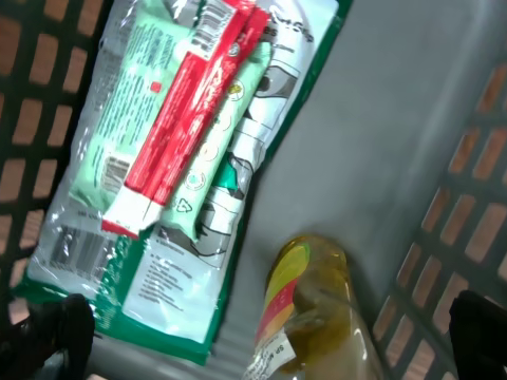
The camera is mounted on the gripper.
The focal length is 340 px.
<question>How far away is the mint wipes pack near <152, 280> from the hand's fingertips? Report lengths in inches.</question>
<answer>6.5 inches</answer>
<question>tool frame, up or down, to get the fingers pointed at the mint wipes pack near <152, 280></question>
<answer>down</answer>
